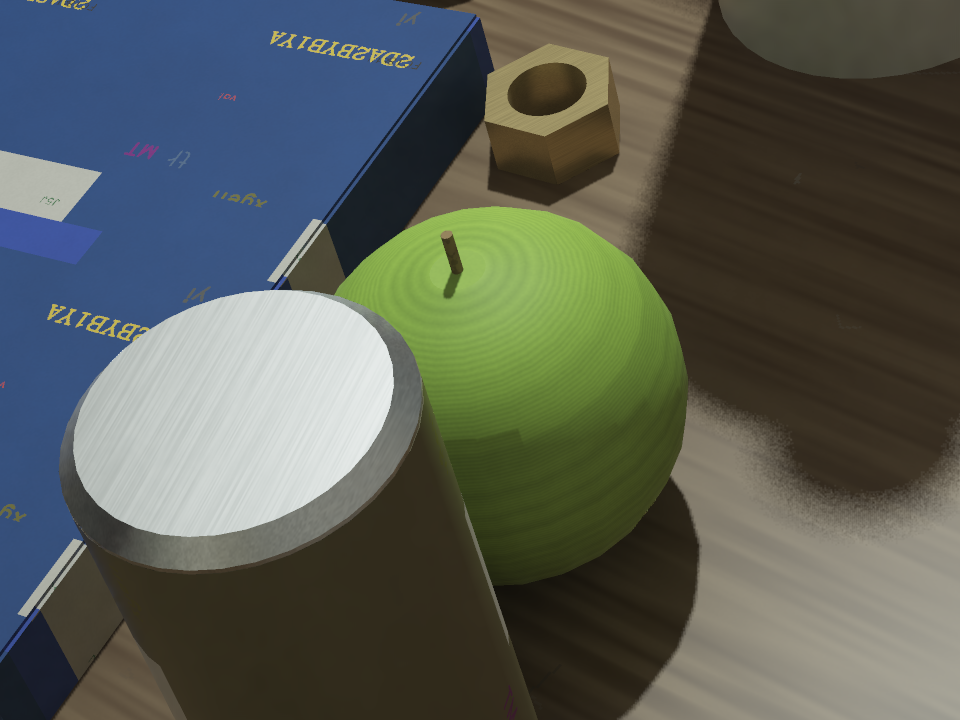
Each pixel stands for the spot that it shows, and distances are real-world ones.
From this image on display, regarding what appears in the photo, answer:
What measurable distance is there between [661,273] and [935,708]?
148mm

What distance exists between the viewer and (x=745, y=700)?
525 millimetres

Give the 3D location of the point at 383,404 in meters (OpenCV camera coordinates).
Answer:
(-0.017, 0.008, 0.434)

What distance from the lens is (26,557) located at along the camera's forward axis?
0.561 m

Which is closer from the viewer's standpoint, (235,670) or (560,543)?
(235,670)

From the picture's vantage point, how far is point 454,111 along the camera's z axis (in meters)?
0.661

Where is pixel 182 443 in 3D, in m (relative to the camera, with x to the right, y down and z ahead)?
(-0.051, 0.014, 0.438)

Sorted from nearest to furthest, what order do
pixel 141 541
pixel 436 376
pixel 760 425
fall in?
pixel 141 541
pixel 436 376
pixel 760 425

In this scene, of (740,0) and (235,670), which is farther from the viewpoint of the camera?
(740,0)

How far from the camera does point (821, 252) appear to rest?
611mm

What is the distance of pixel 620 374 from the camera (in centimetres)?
51.6

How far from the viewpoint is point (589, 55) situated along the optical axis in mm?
656

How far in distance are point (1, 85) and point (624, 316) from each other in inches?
9.39

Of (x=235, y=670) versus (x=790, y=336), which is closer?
(x=235, y=670)

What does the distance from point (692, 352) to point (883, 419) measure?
5.1cm

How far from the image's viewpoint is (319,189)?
626 mm

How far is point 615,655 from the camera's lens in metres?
0.540

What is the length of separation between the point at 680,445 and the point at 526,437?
0.049 m

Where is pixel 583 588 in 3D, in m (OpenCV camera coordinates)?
(0.023, 0.050, 0.555)

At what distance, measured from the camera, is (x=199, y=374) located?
0.449m

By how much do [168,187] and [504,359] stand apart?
162mm

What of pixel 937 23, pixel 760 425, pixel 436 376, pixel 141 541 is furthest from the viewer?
pixel 937 23
